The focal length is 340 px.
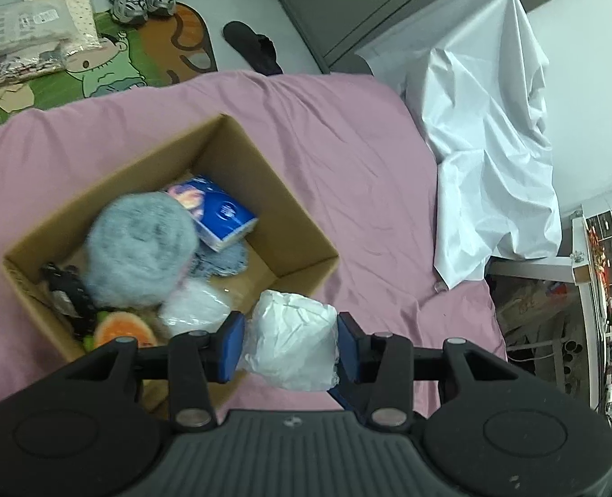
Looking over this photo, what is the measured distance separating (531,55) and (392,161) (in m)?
0.504

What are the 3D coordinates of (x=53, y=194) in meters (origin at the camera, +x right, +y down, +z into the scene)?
(-0.209, -0.044, 0.218)

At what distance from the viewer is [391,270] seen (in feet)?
1.441

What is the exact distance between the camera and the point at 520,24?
1.603ft

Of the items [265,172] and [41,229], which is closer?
[41,229]

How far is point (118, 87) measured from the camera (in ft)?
2.335

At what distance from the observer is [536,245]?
61.7 centimetres

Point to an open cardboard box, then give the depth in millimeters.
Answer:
(295,204), 260 millimeters

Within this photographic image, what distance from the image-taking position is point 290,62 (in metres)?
1.149

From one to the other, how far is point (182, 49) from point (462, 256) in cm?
97.0

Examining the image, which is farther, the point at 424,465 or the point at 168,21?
the point at 168,21

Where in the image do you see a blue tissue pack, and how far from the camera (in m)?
(218, 213), 0.266 m

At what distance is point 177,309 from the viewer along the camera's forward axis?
215 mm

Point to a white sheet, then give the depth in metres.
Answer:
[488,142], 0.654 metres

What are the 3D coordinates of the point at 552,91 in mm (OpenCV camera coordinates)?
(723, -447, 696)

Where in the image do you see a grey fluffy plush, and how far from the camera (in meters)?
(138, 250), 0.204 meters

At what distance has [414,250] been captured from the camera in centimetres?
48.5

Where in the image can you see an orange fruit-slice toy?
(125, 328)

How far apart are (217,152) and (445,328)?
418 millimetres

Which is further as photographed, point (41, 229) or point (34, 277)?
point (34, 277)

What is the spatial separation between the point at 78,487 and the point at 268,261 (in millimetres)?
288

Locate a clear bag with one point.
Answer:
(193, 311)

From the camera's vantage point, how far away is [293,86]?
422 mm
